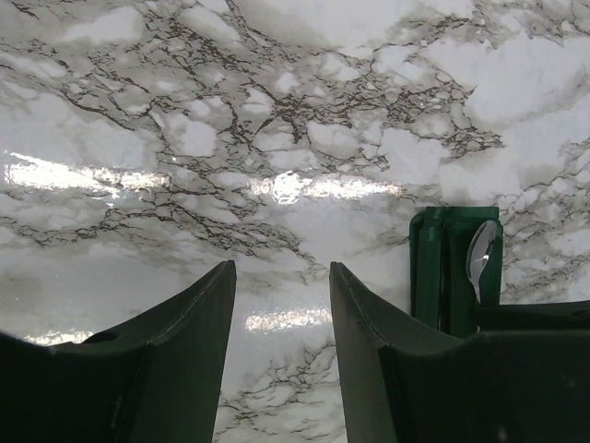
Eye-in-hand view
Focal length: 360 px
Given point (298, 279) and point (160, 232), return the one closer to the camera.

Point (160, 232)

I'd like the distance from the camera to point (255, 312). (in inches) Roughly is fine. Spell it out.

Nine inches

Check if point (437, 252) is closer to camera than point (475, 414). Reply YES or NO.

NO

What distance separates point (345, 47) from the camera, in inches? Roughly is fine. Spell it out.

Ten inches

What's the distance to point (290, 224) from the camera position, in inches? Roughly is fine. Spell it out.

Nine inches

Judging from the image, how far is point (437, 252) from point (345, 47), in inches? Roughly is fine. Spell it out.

Six inches

